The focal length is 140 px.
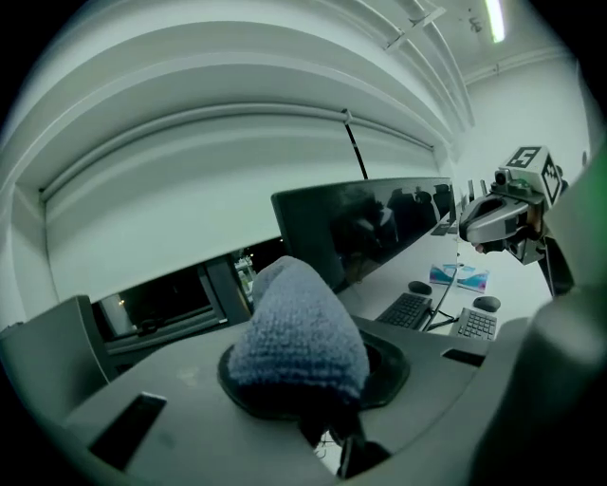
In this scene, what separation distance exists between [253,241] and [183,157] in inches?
16.26

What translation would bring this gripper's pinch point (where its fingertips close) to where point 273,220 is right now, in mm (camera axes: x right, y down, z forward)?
(-123, -130, 415)

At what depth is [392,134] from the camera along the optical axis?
0.920 meters

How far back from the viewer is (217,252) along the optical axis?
43.9cm

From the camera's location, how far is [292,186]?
0.559 meters

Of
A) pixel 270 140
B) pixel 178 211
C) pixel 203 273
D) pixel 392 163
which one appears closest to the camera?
pixel 178 211

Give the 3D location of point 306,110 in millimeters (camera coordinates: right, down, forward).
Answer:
(11, -644, 562)

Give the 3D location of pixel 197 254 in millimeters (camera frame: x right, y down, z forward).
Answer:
(-354, 45, 410)

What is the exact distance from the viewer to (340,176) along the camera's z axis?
0.671m

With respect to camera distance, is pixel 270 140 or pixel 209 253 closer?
pixel 209 253

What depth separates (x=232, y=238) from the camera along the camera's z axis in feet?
1.514

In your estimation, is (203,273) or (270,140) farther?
(270,140)

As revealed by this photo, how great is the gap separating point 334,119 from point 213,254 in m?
0.910

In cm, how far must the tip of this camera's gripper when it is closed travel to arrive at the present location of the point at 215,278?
49.4

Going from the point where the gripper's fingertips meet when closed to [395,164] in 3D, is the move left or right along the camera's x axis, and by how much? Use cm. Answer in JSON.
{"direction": "right", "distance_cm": 67.2}

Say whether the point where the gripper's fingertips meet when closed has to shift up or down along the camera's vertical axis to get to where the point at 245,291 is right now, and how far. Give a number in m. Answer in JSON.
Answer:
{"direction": "down", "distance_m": 0.143}

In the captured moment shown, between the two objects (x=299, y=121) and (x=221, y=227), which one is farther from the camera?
(x=299, y=121)

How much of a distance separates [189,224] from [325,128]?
0.776 m

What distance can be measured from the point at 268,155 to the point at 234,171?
0.154 m

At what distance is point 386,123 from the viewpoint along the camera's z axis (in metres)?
0.840

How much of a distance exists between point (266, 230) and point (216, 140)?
1.331 ft

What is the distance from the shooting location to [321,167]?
62.4 cm

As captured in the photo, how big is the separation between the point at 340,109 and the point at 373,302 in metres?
1.037

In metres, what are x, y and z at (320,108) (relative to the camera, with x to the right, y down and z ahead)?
(0.082, -0.700, 0.595)

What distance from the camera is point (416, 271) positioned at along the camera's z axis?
2.127 feet

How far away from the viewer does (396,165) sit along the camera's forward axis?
0.911m

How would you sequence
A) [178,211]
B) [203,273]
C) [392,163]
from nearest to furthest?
[178,211], [203,273], [392,163]
